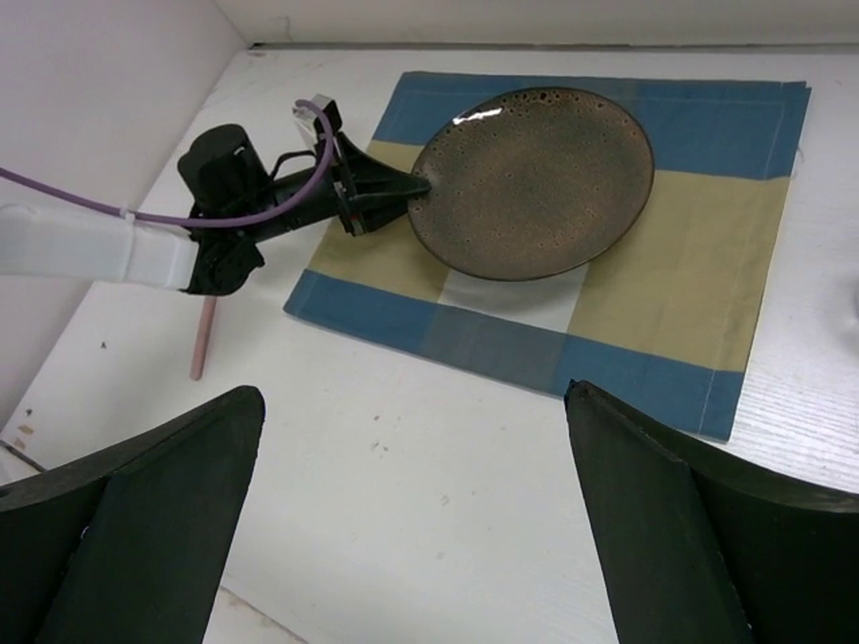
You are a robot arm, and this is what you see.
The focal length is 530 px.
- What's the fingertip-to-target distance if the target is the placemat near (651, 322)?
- 38 centimetres
